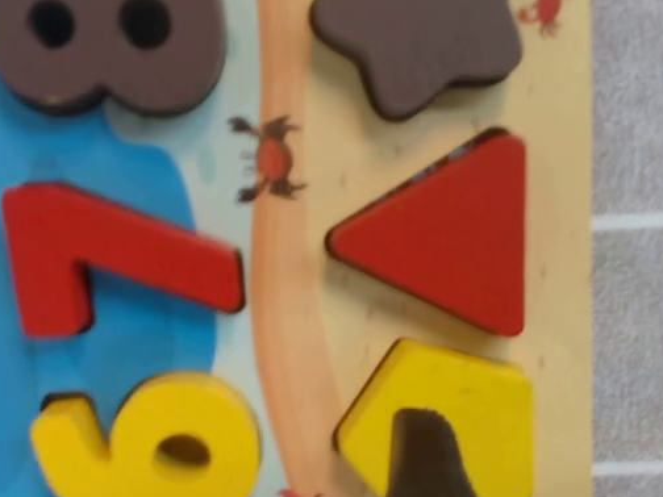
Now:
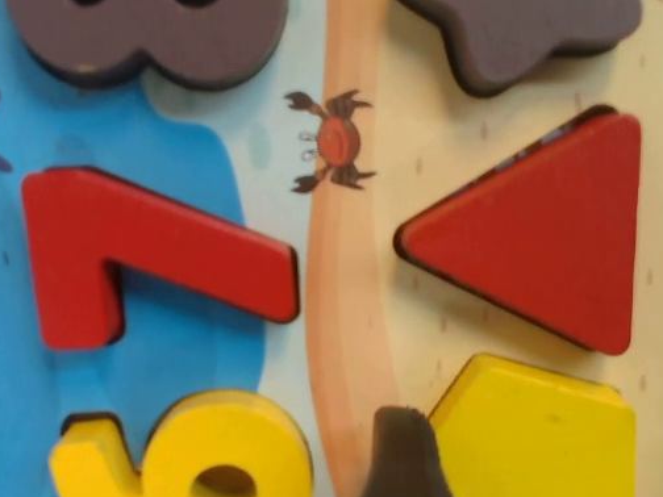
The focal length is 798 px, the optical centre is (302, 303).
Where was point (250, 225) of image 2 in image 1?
[201, 231]
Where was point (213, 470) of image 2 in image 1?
[173, 438]
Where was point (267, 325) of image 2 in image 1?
[218, 316]
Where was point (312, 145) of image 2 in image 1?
[251, 162]
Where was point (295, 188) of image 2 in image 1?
[238, 199]
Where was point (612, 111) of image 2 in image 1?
[504, 132]
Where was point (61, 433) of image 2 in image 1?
[40, 409]
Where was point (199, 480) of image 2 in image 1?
[161, 447]
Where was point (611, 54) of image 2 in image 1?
[502, 84]
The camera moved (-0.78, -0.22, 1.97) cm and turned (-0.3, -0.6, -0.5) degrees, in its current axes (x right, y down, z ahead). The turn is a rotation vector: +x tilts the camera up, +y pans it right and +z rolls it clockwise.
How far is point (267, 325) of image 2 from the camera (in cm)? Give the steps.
In image 1: (218, 316)
Lens distortion: small
With the camera's turn undone = (218, 316) rotated by (0.3, 0.6, 0.5) degrees = (226, 311)
Disparity in x = 226 - 267 = -41 px
Pixels from centre = 226 - 302 = -76 px
Depth = (focal length · move right - pixels from centre · move ahead) / disparity = (798 · (-0.78) - (-76) · 1.97) / (-41) = (-622.44 - (-149.72)) / (-41) = -472.72 / (-41) = 11.5 cm
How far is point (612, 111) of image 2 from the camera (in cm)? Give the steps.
In image 1: (504, 132)
Lens distortion: small
With the camera's turn undone = (504, 132) rotated by (0.3, 0.6, 0.5) degrees = (515, 129)
Disparity in x = 515 - 612 = -97 px
Pixels from centre = 515 - 302 = 213 px
Depth = (focal length · move right - pixels from centre · move ahead) / disparity = (798 · (-0.78) - 213 · 1.97) / (-97) = (-622.44 - 419.61) / (-97) = -1042.05 / (-97) = 10.7 cm
